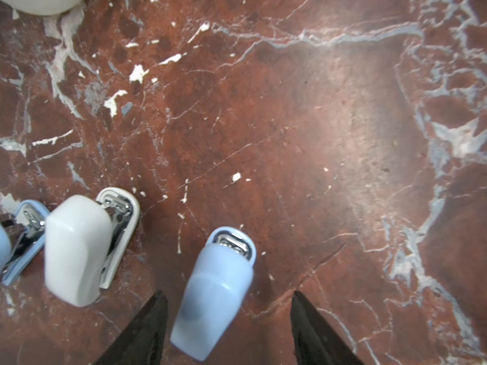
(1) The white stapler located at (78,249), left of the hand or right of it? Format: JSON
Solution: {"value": "left"}
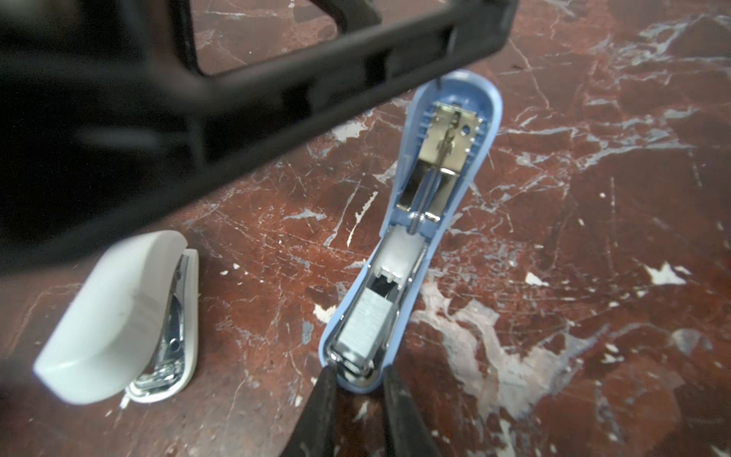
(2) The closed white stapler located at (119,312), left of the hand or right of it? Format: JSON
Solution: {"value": "left"}
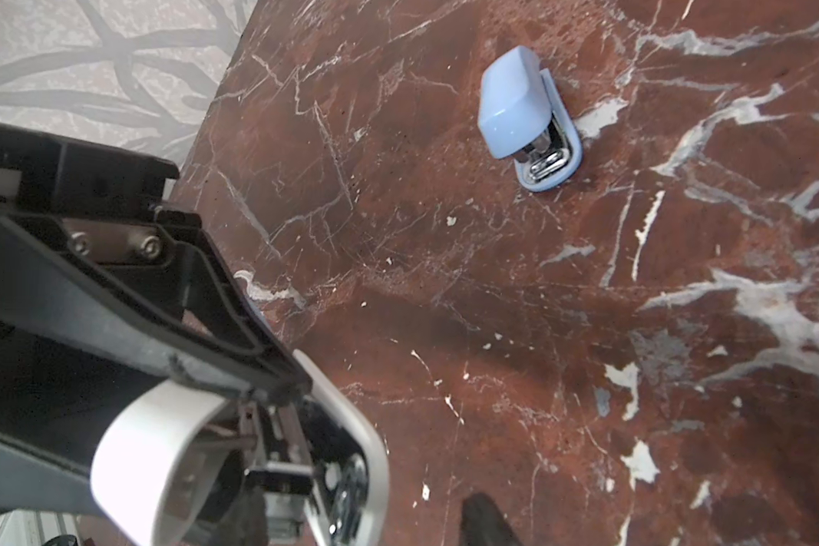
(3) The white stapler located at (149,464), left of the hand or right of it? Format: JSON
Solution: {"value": "left"}
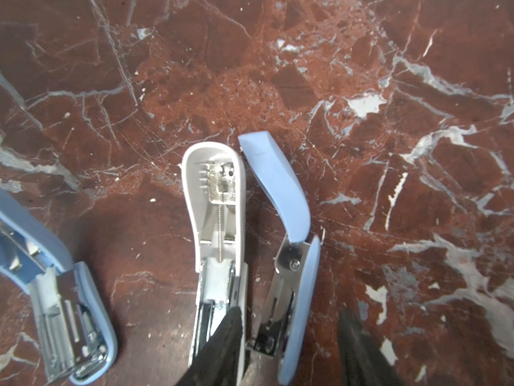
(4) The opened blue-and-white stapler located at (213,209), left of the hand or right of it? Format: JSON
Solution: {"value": "left"}
